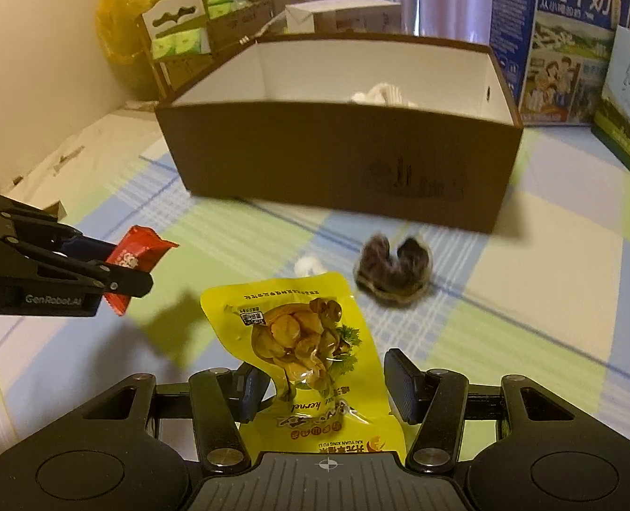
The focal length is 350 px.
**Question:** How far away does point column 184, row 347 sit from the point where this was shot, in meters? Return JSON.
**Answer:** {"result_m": 0.260}

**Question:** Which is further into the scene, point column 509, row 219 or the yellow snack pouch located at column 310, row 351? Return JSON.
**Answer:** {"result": "point column 509, row 219"}

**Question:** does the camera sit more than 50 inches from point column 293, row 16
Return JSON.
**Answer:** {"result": false}

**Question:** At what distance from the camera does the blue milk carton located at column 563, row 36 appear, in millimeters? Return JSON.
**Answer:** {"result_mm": 315}

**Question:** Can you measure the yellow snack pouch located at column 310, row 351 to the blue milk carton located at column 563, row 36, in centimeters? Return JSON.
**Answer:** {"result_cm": 50.9}

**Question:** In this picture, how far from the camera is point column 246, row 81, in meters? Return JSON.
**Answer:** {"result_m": 0.461}

